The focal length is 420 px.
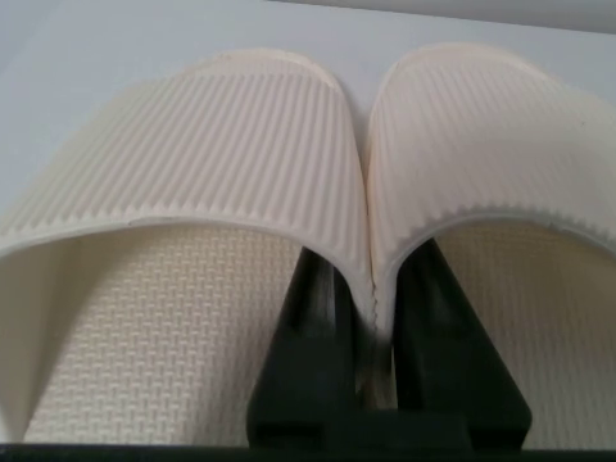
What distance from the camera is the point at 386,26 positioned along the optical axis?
0.22m

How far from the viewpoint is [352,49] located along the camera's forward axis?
21.3cm

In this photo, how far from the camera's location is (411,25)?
222 mm

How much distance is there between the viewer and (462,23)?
223 mm

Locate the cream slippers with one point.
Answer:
[184, 167]

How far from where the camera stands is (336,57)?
210 millimetres

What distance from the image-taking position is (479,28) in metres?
0.22

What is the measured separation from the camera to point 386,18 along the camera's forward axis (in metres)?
0.23
